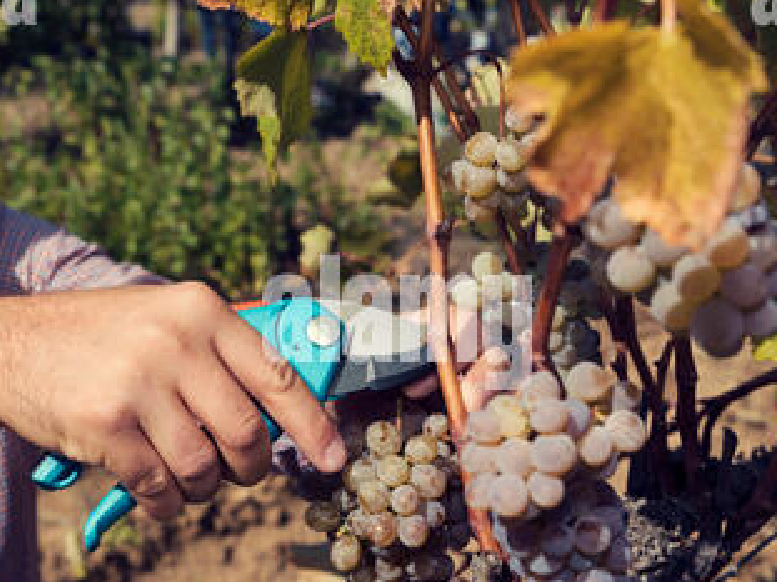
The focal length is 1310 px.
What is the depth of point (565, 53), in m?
0.429
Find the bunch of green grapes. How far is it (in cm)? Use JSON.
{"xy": [400, 545], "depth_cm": 62.2}
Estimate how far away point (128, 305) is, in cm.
57.2
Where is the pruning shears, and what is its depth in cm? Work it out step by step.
Pixel: (313, 353)
Edge pixels: (43, 488), (403, 318)
Span in pixels = √((403 - 43)² + (488 - 318)²) = 398 px
Real span ≈ 19.2 cm
Depth = focal length · real span / span in pixels = 1310 · 19.2 / 398 = 63.2 cm
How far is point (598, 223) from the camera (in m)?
0.475
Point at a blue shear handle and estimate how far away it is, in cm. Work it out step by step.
Pixel: (288, 345)
Edge pixels: (83, 528), (333, 315)
Span in pixels = √((333 - 83)² + (528 - 315)²) = 328 px
Real span ≈ 15.8 cm
Depth = focal length · real span / span in pixels = 1310 · 15.8 / 328 = 63.1 cm
